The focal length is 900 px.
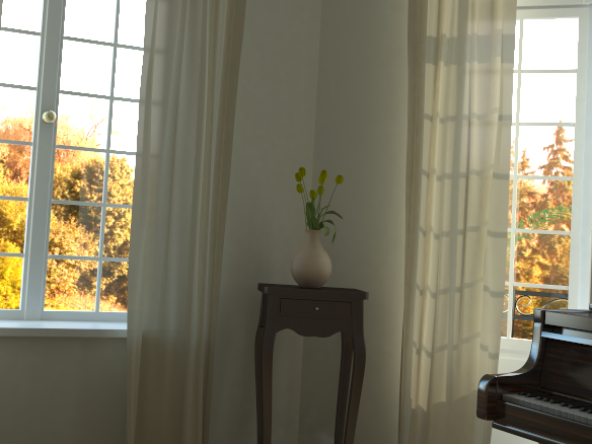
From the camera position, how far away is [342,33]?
498 cm

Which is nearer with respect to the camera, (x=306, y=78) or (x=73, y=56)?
(x=73, y=56)

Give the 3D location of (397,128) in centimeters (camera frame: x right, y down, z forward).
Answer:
(54, -51, 488)

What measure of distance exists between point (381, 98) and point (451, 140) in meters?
0.51

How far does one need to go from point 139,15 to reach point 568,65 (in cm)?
234

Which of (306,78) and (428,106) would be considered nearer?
(428,106)

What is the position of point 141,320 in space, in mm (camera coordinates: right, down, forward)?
(-758, 485, 4389)

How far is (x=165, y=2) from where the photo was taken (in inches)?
174

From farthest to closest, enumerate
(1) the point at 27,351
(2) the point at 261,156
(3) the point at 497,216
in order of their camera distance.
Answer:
1. (2) the point at 261,156
2. (3) the point at 497,216
3. (1) the point at 27,351

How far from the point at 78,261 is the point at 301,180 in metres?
1.29

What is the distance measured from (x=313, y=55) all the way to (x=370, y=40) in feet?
1.05

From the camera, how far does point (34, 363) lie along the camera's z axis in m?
4.28

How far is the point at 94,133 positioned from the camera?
15.5ft

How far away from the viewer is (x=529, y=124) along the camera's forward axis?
500 centimetres

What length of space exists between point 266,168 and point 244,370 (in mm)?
1084

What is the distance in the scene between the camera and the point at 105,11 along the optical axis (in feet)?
15.6

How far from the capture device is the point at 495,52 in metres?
4.64

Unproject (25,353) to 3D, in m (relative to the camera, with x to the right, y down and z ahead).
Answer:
(-1.30, 0.63, 4.26)

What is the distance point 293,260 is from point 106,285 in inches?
40.3

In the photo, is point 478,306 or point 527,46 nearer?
point 478,306

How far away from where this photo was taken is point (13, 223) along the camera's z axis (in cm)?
453

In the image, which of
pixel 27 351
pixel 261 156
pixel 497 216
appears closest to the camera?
pixel 27 351

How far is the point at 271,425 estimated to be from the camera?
14.6 feet
